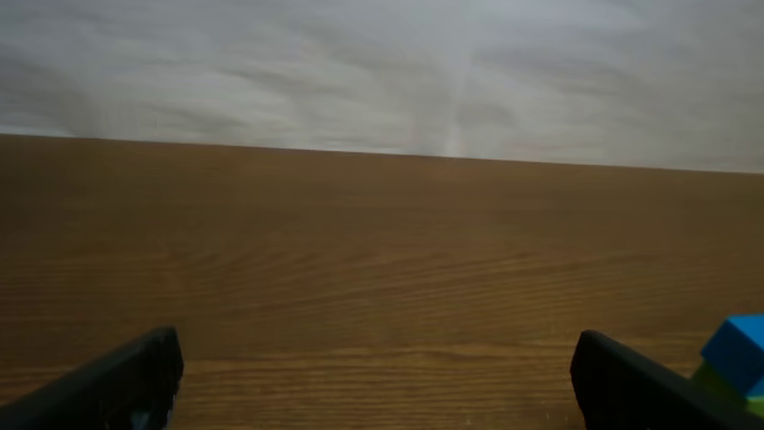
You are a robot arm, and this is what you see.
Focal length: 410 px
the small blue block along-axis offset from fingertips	0.09 meters
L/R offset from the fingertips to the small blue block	0.19 meters to the right
